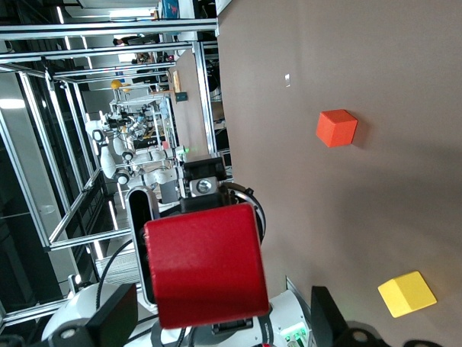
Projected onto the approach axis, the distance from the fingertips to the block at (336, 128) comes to 0.363 m.
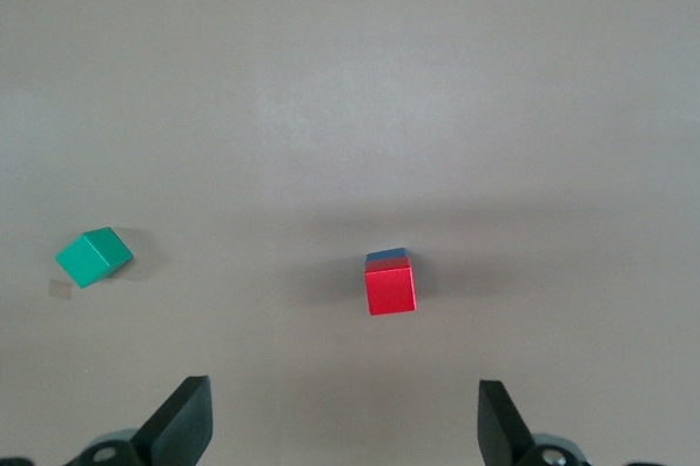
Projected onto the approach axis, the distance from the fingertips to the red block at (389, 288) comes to 0.310 m.
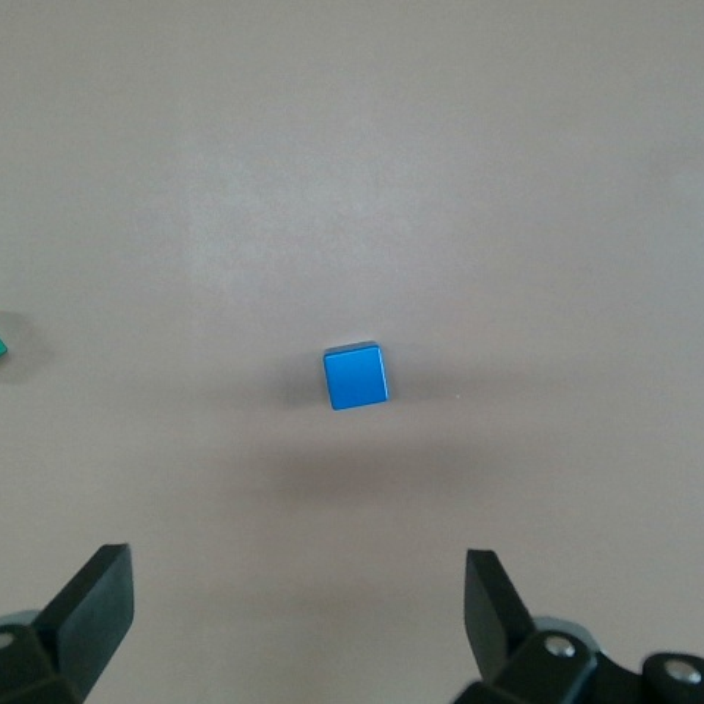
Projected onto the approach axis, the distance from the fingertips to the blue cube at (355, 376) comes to 0.329 m.
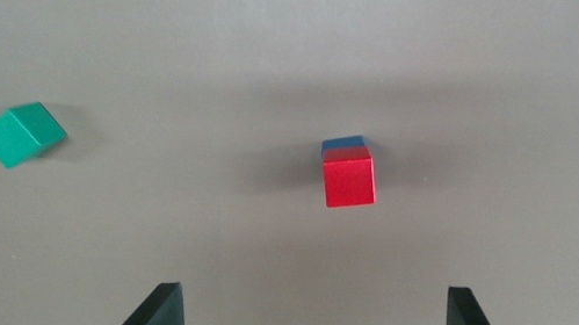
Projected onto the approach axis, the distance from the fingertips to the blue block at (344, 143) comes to 0.351 m.
